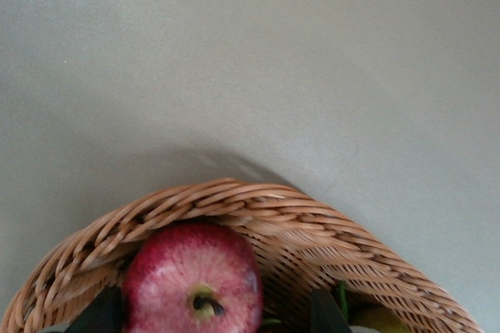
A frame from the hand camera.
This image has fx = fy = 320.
Where is the apple at (193,283) left-right relative to the gripper fingers, and how far? Give it in inches.
Left 0.3 inches

Should the gripper go up or down in the onboard camera view so it's aimed squarely at the apple at (193,283)?
a) down b) up
b

